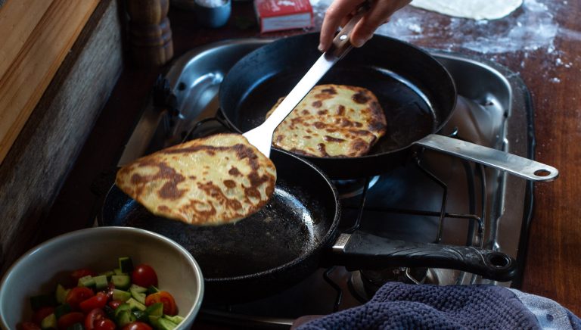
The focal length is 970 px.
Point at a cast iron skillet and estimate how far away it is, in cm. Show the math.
Location: (291, 241)
Edge pixels: (97, 219), (512, 259)
Span in pixels = √((512 - 97)² + (259 - 219)²) = 417 px
True span ≈ 42.9 cm
Depth = focal length × true span / span in pixels = 970 × 42.9 / 417 = 99.8 cm
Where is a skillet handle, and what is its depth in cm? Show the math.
Location: (420, 256)
Edge pixels: (333, 247), (515, 266)
Span in pixels = √((515 - 333)² + (266 - 247)²) = 183 px
True span ≈ 16.9 cm
Depth = focal length × true span / span in pixels = 970 × 16.9 / 183 = 89.6 cm
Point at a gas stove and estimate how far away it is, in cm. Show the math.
Location: (382, 196)
Edge pixels: (125, 150), (530, 199)
Span in pixels = √((530 - 125)² + (199 - 150)²) = 408 px
True span ≈ 47.6 cm
Depth = focal length × true span / span in pixels = 970 × 47.6 / 408 = 113.2 cm
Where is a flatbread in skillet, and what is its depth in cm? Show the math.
Location: (201, 181)
Edge pixels: (116, 184), (275, 176)
Span in pixels = √((275 - 116)² + (184 - 176)²) = 159 px
True span ≈ 15.9 cm
Depth = focal length × true span / span in pixels = 970 × 15.9 / 159 = 97.0 cm
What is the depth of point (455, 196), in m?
1.14
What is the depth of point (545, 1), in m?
1.53
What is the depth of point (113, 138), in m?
1.18
